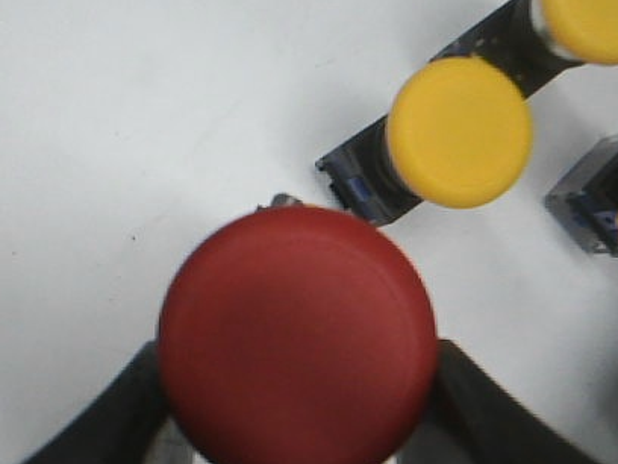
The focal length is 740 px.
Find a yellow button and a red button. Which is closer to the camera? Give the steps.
Yellow button: pixel (461, 123), depth ≈ 18.7 cm
Red button: pixel (299, 349), depth ≈ 10.1 cm
Depths: 10.1 < 18.7
Answer: red button
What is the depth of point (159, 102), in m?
0.249
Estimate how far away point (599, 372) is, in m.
0.272
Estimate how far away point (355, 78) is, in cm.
26.3
